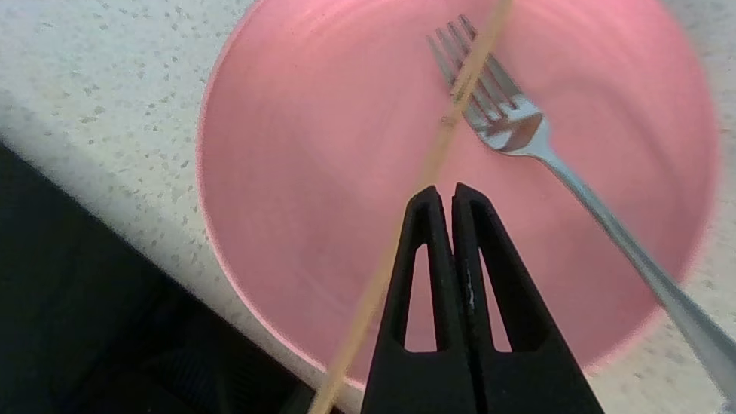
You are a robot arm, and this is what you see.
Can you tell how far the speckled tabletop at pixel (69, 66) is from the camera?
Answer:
24.4 centimeters
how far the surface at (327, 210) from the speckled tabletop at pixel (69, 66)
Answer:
14.7 centimeters
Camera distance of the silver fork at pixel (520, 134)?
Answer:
19.6 centimeters
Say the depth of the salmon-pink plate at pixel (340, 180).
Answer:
20.8 centimeters
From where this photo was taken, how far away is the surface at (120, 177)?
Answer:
22.5 centimeters
